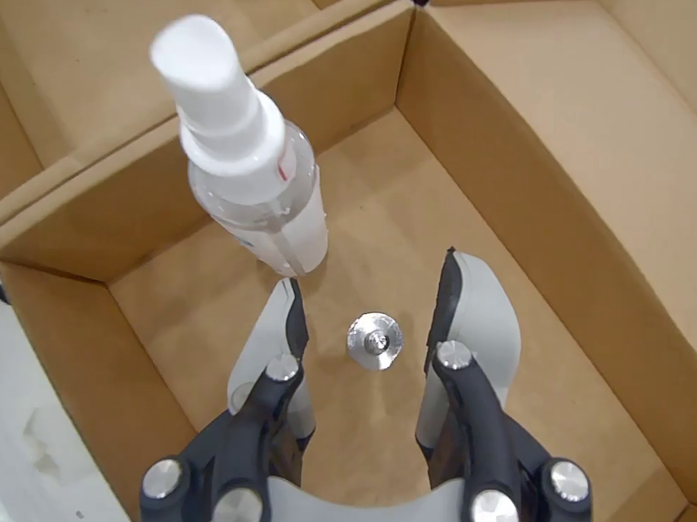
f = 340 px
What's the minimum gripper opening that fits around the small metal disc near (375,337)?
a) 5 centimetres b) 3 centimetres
b
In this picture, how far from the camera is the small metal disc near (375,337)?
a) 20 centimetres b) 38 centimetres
a
